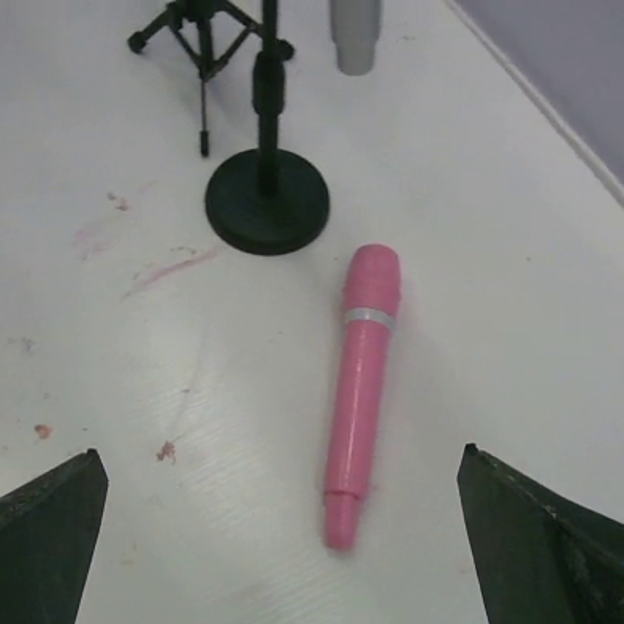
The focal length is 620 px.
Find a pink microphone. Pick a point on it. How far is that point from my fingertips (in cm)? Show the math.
Where the fingertips would meet: at (281, 466), depth ≈ 14.9 cm
Pink microphone: at (374, 270), depth ≈ 48.0 cm
Ahead = object depth − fingertip depth = 48.0 − 14.9 = 33.1 cm
Right of the fingertips ≈ 5.8 cm
Down from the fingertips ≈ -10.7 cm
Total distance = √(ahead² + right² + down²) = √(33.1² + 5.8² + (-10.7)²) = 35.3 cm
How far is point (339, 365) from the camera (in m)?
0.492
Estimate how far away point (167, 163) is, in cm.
56.4
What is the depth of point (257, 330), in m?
0.500
